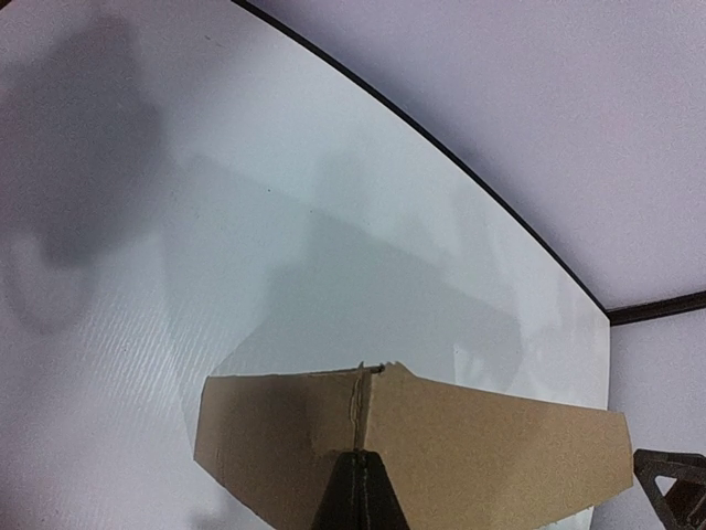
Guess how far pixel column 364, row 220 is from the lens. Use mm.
From where the picture was taken, pixel column 364, row 220 is about 354 millimetres away.
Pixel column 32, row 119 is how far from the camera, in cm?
From the lens, pixel column 32, row 119 is about 20.0 centimetres away.
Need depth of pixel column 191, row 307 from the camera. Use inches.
The range from the camera to pixel column 191, row 307 is 9.8 inches.
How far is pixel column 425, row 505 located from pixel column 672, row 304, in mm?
The distance of pixel column 425, row 505 from pixel column 672, row 304 is about 876 millimetres.
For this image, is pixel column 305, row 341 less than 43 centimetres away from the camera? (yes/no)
Yes
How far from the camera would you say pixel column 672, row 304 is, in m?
Pixel column 672, row 304 appears at a camera distance of 0.618 metres.
